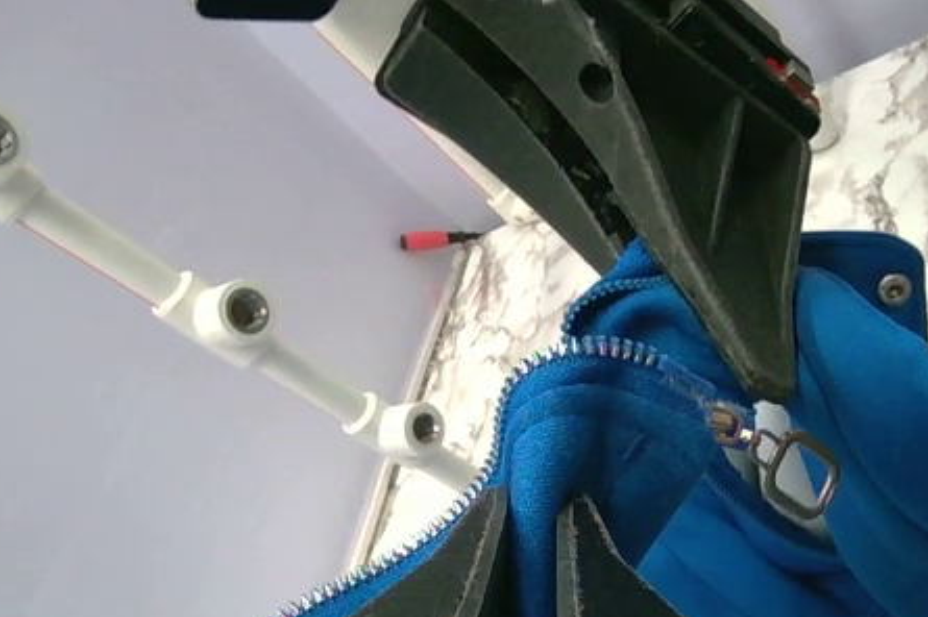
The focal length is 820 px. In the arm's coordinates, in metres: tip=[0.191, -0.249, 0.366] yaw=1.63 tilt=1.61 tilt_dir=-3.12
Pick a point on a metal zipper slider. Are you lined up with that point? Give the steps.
Metal zipper slider: pixel (726, 420)
Where the gripper would land if lowered vertically: (537, 511)
Offset right in the picture ≈ 0.025 m
Offset up in the picture ≈ 0.033 m
Picture right, in the arm's axes = (cos(yaw), sin(yaw)) = (cos(1.63), sin(1.63)) = (-0.059, 0.998)
Picture up, in the arm's axes = (-sin(yaw), cos(yaw)) = (-0.998, -0.059)
Move = offset right × picture right + offset up × picture up = 0.025 × (-0.059, 0.998) + 0.033 × (-0.998, -0.059) = (-0.034, 0.023) m
New position = tip + move = (0.191, -0.249) + (-0.034, 0.023) = (0.157, -0.226) m
Distance to move = √((-0.034)² + 0.023²) = 0.041 m
Lined up (within 0.02 m)? 0.041 ≥ 0.02, so no
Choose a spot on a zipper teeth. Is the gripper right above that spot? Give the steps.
Zipper teeth: pixel (612, 347)
Where the gripper would land if lowered vertically: (537, 511)
Offset right in the picture ≈ 0.021 m
Offset up in the picture ≈ 0.028 m
Picture right, in the arm's axes = (cos(yaw), sin(yaw)) = (cos(1.63), sin(1.63)) = (-0.059, 0.998)
Picture up, in the arm's axes = (-sin(yaw), cos(yaw)) = (-0.998, -0.059)
Move = offset right × picture right + offset up × picture up = 0.021 × (-0.059, 0.998) + 0.028 × (-0.998, -0.059) = (-0.029, 0.019) m
New position = tip + move = (0.191, -0.249) + (-0.029, 0.019) = (0.162, -0.230) m
Distance to move = √((-0.029)² + 0.019²) = 0.035 m
Lined up (within 0.02 m)? 0.035 ≥ 0.02, so no
